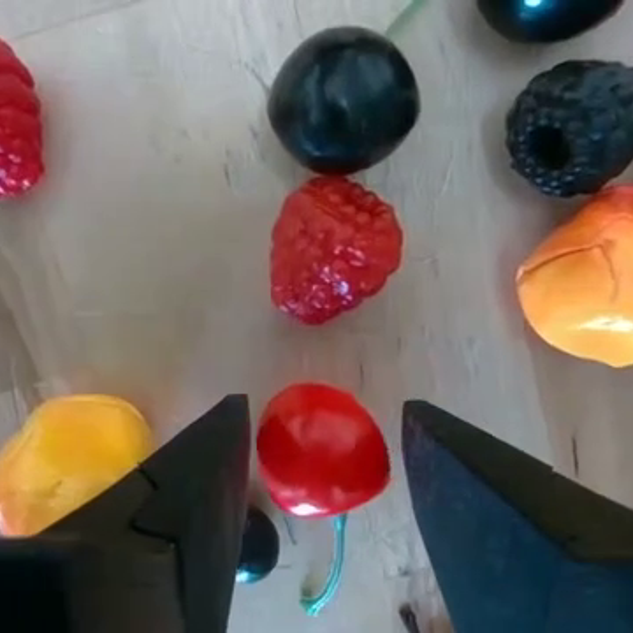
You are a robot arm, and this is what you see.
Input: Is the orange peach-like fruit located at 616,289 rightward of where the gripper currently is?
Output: yes
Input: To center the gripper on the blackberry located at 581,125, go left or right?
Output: Confirmed: right.
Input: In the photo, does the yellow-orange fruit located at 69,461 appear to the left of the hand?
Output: yes
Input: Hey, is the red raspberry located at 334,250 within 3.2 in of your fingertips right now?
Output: yes
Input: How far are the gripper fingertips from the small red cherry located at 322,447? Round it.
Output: The small red cherry located at 322,447 is 0.01 m away.
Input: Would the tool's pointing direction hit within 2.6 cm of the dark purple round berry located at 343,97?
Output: no
